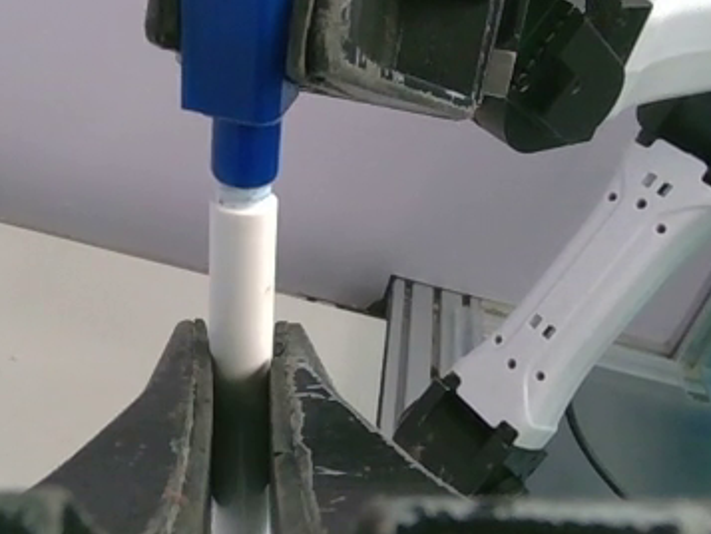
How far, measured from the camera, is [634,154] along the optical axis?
51.8 cm

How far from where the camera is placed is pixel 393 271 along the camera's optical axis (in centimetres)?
89.1

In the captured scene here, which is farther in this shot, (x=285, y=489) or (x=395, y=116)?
(x=395, y=116)

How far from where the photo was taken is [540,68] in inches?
11.12

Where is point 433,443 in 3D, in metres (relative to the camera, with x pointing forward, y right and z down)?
(0.548, 0.046, 0.110)

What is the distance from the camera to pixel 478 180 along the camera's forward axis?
824 mm

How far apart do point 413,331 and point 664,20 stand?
491 mm

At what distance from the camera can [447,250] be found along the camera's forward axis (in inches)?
34.35

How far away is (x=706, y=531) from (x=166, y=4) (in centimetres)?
8.1

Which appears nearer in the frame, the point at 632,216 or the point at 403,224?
the point at 632,216

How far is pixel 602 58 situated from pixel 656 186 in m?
0.24

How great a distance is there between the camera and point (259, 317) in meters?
0.12

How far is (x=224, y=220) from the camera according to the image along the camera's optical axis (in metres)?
0.11

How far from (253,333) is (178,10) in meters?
0.04

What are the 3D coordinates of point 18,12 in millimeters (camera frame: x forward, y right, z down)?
(755, -313, -236)

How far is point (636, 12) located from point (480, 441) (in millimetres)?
286

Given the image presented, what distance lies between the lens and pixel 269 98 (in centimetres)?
9.8

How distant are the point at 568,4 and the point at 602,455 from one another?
22.00 inches

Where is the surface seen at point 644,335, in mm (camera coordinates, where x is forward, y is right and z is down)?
(887, 281, 67)

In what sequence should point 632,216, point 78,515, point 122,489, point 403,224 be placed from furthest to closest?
1. point 403,224
2. point 632,216
3. point 122,489
4. point 78,515

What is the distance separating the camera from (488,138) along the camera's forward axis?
0.80 metres

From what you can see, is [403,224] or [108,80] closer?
[108,80]

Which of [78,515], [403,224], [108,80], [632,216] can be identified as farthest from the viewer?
[403,224]
